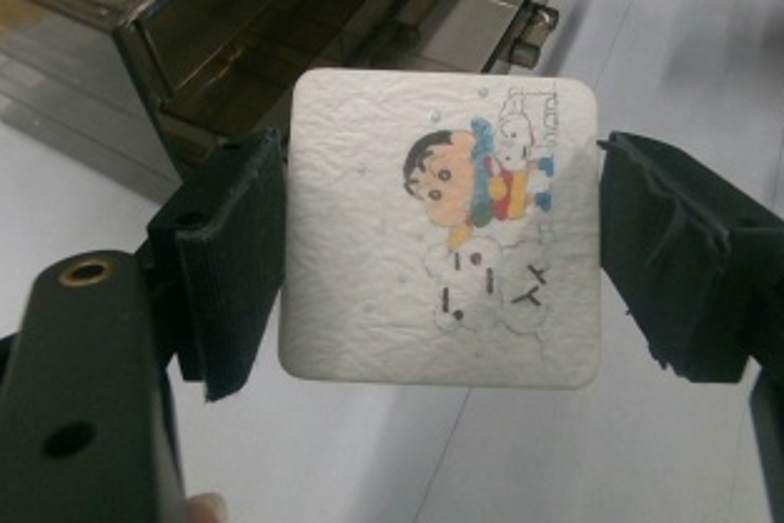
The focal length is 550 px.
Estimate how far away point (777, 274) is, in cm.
7.2
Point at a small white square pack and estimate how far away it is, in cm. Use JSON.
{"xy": [444, 279], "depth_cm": 9.3}
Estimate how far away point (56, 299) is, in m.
0.067
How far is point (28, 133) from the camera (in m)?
0.252
